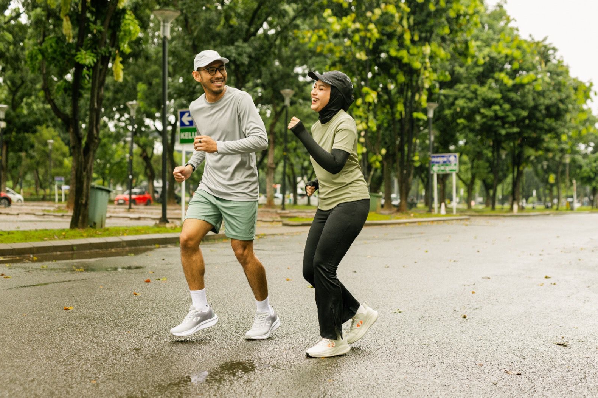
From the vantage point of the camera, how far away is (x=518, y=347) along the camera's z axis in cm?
422

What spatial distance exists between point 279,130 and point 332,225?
38.1 meters

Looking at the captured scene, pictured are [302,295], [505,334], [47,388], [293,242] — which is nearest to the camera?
[47,388]

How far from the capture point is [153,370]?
11.5 feet

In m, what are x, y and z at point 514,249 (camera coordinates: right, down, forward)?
(4.30, 1.00, 11.85)

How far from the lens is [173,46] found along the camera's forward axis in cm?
2535

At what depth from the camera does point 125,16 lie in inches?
492

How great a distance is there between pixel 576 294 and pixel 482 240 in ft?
24.8

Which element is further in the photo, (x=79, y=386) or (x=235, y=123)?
(x=235, y=123)

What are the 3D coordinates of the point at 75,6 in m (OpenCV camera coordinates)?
(-5.08, -4.40, 13.53)

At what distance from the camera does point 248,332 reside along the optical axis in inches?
170

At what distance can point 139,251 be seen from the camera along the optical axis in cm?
1070

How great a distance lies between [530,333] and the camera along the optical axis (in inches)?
184

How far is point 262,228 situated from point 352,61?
9.71m

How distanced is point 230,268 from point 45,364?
480 centimetres

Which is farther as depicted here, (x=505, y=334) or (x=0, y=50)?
(x=0, y=50)

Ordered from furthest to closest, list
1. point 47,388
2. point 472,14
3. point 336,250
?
point 472,14, point 336,250, point 47,388

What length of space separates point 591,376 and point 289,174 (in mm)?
51921

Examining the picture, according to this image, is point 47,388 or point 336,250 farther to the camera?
point 336,250

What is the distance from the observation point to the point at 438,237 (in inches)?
586

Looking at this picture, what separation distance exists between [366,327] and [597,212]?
53.4 metres

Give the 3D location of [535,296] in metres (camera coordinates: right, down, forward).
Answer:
(2.54, 1.05, 6.39)

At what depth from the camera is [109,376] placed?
3.37 meters
